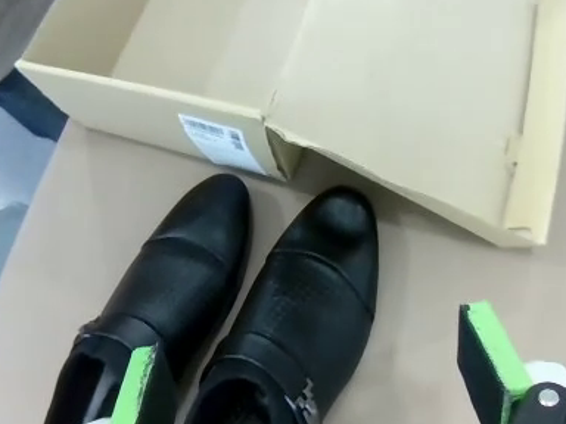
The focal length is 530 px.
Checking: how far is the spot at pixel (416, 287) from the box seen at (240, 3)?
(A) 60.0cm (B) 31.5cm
(B) 31.5cm
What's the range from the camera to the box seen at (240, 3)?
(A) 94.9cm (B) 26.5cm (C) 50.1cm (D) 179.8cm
(C) 50.1cm
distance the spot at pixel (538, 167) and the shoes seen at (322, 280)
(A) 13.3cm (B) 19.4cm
(B) 19.4cm
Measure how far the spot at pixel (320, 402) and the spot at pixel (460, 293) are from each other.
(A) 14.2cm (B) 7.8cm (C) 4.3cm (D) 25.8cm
(A) 14.2cm
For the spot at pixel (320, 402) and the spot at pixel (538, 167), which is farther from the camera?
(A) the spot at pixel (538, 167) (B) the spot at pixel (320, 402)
(A) the spot at pixel (538, 167)
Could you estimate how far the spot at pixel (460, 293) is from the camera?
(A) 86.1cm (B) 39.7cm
(B) 39.7cm
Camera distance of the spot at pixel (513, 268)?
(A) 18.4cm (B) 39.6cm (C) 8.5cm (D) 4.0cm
(B) 39.6cm
